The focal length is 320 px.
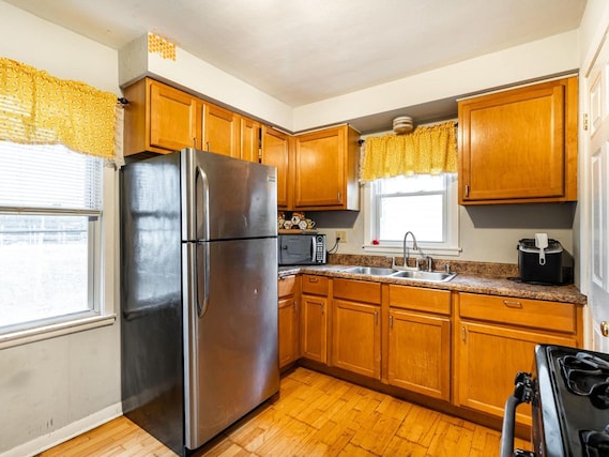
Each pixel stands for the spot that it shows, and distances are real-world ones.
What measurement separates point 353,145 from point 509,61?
4.22ft

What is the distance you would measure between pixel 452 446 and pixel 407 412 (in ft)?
1.20

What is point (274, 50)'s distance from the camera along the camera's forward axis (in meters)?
2.12

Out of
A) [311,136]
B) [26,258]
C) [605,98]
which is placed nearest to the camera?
[605,98]

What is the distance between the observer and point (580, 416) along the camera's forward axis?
60cm

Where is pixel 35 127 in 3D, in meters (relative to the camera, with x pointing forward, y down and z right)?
(1.66, -0.54, -1.45)

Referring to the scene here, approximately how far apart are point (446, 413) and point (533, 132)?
194 centimetres

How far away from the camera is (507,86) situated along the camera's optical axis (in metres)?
2.14

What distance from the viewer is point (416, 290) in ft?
7.25

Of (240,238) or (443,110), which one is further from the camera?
(443,110)

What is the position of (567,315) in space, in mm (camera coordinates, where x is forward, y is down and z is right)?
(1788, 477, 1442)

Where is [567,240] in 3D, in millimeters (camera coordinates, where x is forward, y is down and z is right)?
(2228, 81, 1797)

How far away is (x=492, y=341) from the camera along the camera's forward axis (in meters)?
1.97

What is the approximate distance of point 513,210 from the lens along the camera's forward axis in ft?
7.90

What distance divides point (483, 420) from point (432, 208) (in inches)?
62.2

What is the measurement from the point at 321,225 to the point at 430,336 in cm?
158

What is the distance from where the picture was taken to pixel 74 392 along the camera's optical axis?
73.6 inches

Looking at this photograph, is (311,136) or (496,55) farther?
(311,136)

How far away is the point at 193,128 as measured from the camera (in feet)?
7.22

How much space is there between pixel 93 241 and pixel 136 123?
0.81 m

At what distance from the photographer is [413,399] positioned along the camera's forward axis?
90.4 inches

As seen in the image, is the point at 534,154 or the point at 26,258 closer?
the point at 26,258

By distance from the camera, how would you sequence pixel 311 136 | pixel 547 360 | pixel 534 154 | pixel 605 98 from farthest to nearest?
pixel 311 136, pixel 534 154, pixel 605 98, pixel 547 360
